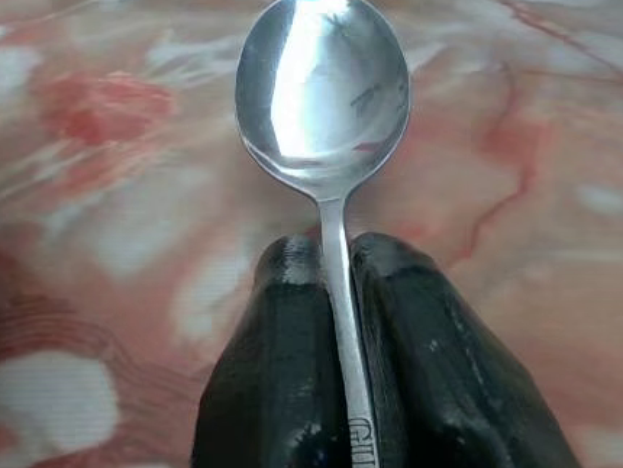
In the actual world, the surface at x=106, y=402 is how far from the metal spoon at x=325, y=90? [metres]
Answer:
0.082
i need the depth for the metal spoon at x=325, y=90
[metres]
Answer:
0.136
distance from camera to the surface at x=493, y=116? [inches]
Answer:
7.3
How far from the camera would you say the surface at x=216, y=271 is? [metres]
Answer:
0.134
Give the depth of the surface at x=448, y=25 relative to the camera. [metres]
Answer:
0.239
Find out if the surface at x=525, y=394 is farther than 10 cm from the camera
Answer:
no
